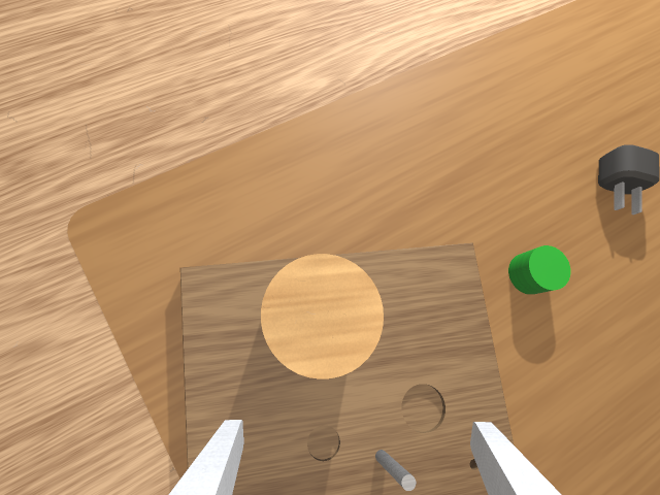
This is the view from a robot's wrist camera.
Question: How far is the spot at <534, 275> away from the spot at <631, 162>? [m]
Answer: 0.105

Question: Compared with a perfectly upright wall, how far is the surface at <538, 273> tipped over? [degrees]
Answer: 89

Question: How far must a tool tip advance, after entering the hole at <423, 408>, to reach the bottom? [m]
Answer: 0.004

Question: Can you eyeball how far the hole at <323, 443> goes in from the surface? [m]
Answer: 0.004

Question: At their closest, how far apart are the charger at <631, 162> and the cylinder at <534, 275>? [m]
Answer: 0.060

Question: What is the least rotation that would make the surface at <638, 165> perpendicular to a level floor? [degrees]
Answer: 86

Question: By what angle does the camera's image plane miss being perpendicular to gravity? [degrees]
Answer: 16

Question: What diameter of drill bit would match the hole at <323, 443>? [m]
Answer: 0.017

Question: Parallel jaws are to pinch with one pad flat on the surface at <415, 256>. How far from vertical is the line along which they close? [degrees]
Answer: 0

